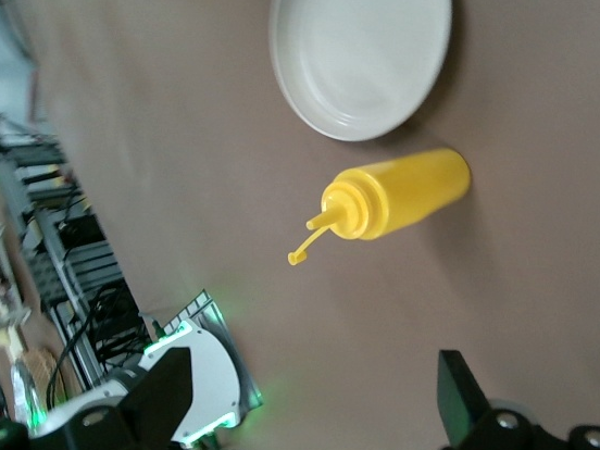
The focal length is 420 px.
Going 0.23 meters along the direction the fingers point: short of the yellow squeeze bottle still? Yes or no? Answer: No.
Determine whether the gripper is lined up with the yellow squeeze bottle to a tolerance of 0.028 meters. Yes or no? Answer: No.
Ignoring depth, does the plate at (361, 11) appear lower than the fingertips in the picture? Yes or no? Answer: No.
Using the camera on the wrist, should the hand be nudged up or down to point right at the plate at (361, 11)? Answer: In the wrist camera frame, the gripper points at the plate by going up.
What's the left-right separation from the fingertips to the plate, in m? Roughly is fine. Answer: The lateral offset of the plate from the gripper fingertips is 0.03 meters to the right.
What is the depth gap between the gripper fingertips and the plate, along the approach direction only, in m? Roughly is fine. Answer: Ignoring sideways offset, the plate is ahead of the fingertips along the tool axis by 0.25 meters.
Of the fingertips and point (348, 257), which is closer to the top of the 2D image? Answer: Point (348, 257) is closer to the top edge than the fingertips.
